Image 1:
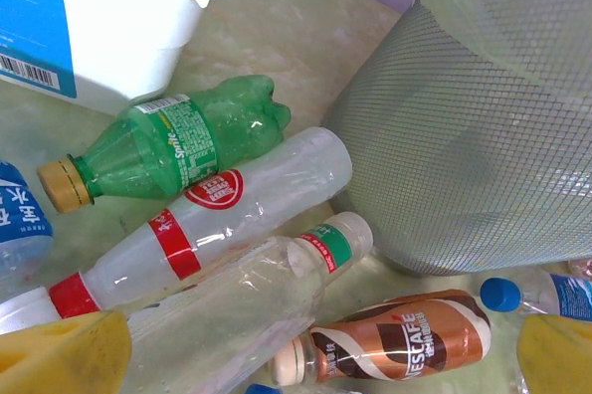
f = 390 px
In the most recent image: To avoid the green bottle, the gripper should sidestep right.
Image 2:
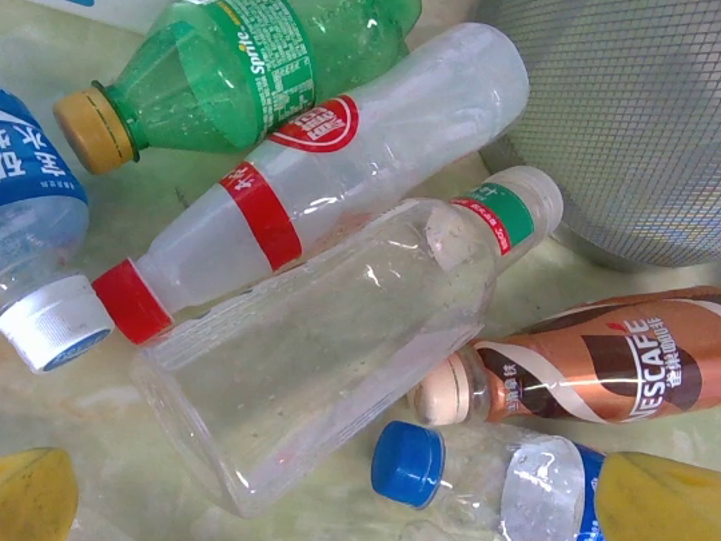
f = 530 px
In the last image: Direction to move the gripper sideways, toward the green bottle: left.
